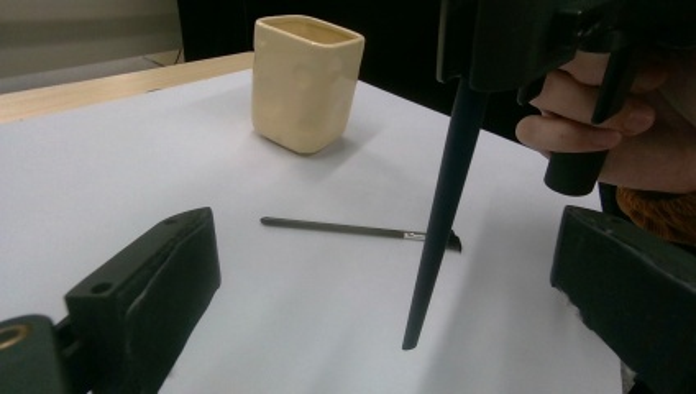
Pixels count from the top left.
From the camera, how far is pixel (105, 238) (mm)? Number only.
230
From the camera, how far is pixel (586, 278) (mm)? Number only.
79
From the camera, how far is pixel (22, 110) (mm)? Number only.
357
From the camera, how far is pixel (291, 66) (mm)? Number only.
303
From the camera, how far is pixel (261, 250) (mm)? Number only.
249
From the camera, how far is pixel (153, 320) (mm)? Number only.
64
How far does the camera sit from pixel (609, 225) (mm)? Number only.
77
